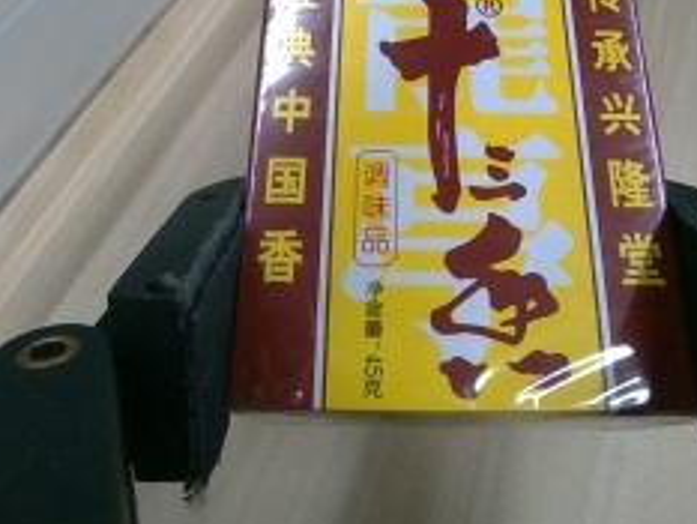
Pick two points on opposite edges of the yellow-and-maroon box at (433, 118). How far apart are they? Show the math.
True span ≈ 5.7 cm
Edge pixels: (258, 118), (653, 118)
Span in pixels = 653 − 258 = 395 px
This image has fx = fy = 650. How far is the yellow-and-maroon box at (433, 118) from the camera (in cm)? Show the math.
Depth = focal length × true span ÷ span in pixels = 650 × 5.7 ÷ 395 = 9.4 cm
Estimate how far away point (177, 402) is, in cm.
6.9
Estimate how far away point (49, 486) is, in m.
0.049
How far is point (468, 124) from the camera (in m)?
0.094
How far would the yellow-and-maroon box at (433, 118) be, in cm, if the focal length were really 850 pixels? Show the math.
Depth = focal length × true span ÷ span in pixels = 850 × 5.7 ÷ 395 = 12.3 cm
